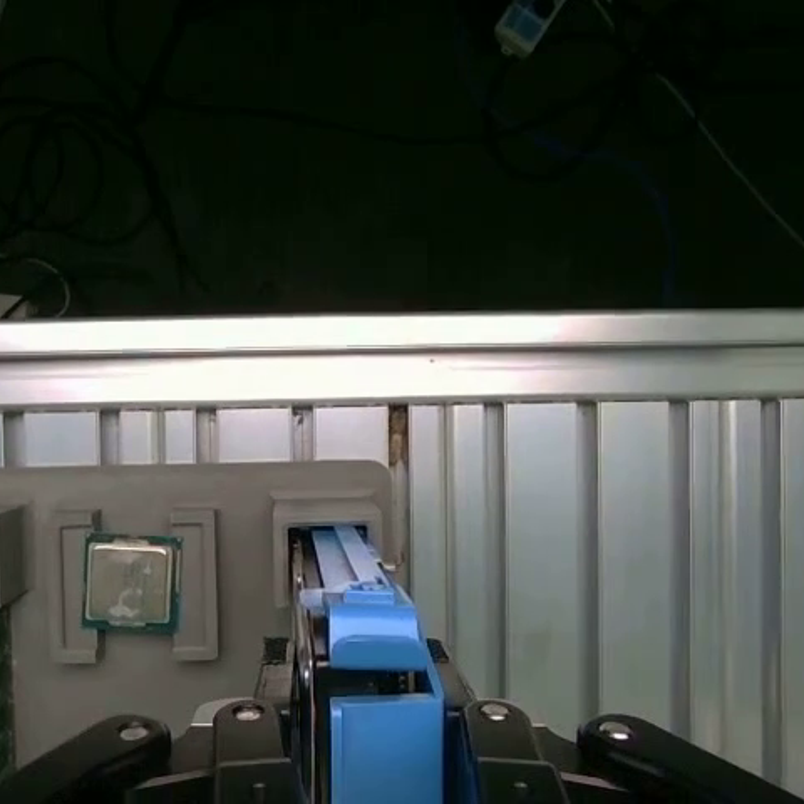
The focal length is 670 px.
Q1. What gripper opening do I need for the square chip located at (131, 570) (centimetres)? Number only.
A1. 4

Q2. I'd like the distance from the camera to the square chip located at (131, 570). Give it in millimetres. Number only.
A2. 252

